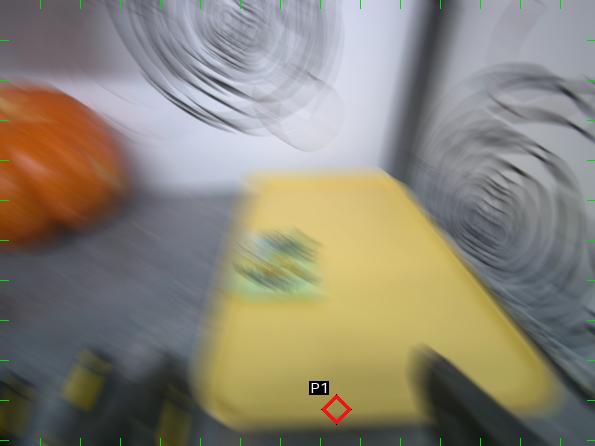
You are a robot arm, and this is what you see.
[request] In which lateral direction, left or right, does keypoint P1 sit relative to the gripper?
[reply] Hmm, right.
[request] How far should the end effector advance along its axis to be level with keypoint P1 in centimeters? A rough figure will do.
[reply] Around 4 cm forward.
